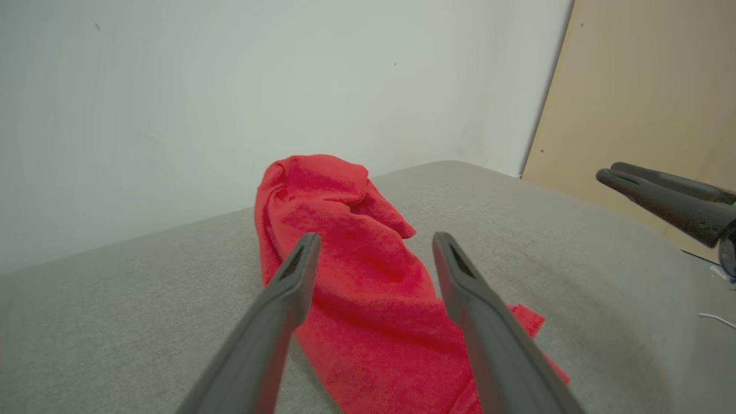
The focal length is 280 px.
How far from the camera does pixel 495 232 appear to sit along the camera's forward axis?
349 millimetres

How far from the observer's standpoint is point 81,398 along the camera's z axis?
163 mm

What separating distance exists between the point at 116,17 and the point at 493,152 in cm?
115.8

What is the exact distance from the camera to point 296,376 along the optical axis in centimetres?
18.2

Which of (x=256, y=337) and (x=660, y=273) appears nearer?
(x=256, y=337)

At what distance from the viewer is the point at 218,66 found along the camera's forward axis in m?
0.475

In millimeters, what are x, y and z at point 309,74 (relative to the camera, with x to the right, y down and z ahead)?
(-119, -255, 575)

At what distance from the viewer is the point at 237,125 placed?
1.731 feet

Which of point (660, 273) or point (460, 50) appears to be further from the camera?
point (460, 50)

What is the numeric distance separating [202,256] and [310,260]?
26.2 cm

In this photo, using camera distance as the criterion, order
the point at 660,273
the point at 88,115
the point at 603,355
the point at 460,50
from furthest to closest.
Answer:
the point at 460,50
the point at 88,115
the point at 660,273
the point at 603,355

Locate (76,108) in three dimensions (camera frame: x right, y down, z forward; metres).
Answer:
(-0.417, -0.129, 0.384)

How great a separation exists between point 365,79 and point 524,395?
2.252 ft

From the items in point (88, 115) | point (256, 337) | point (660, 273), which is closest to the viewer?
point (256, 337)

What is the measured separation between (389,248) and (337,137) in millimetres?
511

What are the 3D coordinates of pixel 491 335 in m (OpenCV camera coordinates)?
(0.028, 0.031, 0.064)

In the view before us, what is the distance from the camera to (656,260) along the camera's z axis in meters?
0.322

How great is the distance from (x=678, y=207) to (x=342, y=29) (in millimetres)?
604

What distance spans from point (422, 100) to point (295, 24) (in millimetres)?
404

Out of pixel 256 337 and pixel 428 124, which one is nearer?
pixel 256 337

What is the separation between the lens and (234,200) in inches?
22.62

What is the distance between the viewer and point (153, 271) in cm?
27.7

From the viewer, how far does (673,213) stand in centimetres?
16.7
